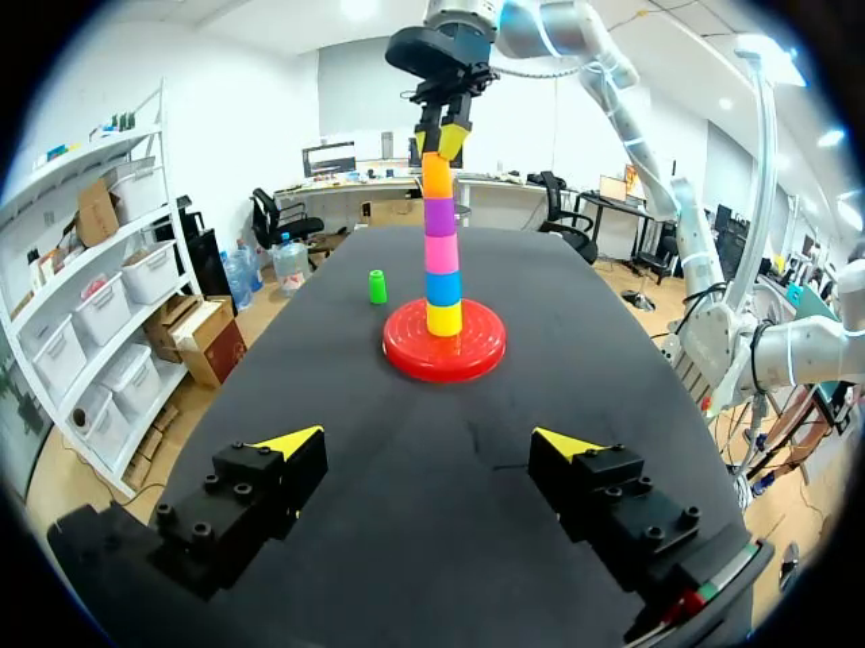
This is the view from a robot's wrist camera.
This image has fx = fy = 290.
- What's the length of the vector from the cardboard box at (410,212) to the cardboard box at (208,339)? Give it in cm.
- 135.6 cm
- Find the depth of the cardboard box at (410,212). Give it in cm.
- 162.2 cm
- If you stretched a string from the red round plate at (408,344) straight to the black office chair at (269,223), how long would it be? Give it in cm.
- 231.9 cm
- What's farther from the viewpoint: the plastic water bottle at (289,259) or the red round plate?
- the plastic water bottle
